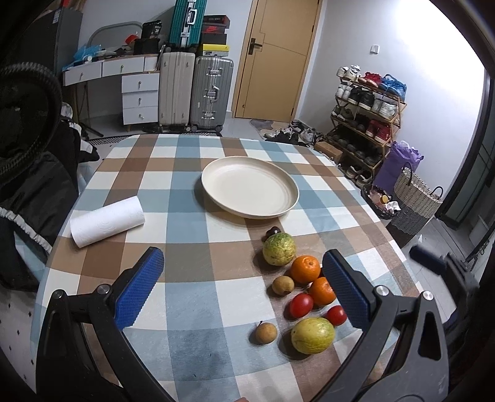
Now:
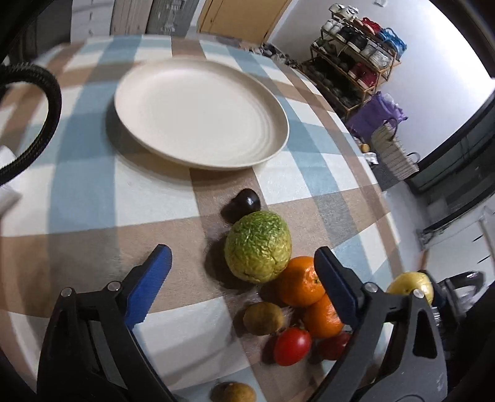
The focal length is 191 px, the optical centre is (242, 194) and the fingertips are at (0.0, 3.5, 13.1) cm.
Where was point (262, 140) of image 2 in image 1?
[284, 202]
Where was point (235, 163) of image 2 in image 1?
[268, 214]
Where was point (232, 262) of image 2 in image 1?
[265, 252]
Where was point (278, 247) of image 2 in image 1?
[286, 243]
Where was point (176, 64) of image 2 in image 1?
[230, 161]
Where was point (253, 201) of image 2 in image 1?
[277, 231]
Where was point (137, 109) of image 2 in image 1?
[213, 188]
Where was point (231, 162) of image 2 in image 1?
[266, 214]
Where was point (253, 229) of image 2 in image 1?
[274, 237]
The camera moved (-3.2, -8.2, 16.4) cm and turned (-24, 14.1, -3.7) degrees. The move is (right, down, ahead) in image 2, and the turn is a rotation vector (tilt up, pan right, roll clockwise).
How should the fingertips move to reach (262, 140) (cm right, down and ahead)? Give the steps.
Match in image 1: (284, 202)
Lens distortion: small
With the camera's turn undone = (284, 202) rotated by (24, -14.1, 3.7) degrees = (239, 120)
Disparity in x = 239 - 262 = -23 px
Pixels from centre = 239 - 242 = -3 px
Depth = (focal length × move right - pixels from centre × move ahead) / disparity = (191 × (-3.2) - (-3) × 16.4) / (-23) = (-611.2 - (-49.2)) / (-23) = -562 / (-23) = 24.4 cm
Right of the camera ≈ 2.6 cm
Down from the camera ≈ -7.2 cm
Offset = (right, down, depth) - fingertips = (2.6, -7.2, 24.4) - (0.0, 3.5, 13.1) = (2.6, -10.7, 11.3) cm
Would the fingertips close on that exact spot? no
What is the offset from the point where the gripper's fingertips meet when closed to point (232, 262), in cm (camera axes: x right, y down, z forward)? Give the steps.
Match in image 1: (265, 252)
Lens distortion: small
With the camera's turn undone = (265, 252) rotated by (24, -14.1, 3.7) degrees = (216, 170)
Disparity in y = 170 - 262 = -92 px
Pixels from centre = 170 - 194 = -24 px
Depth = (focal length × move down - pixels from centre × move ahead) / disparity = (191 × (-8.2) - (-24) × 16.4) / (-92) = (-1566.2 - (-393.6)) / (-92) = -1172.6 / (-92) = 12.7 cm
Right of the camera = (x - centre x) × depth / focal length = (232 - 242) × 12.7 / 191 = -0.7 cm
Down from the camera = (y - centre y) × depth / focal length = (262 - 194) × 12.7 / 191 = 4.5 cm
Offset = (right, down, depth) - fingertips = (-0.7, 4.5, 12.7) - (0.0, 3.5, 13.1) = (-0.7, 1.0, -0.4) cm
Would the fingertips close on that exact spot? maybe
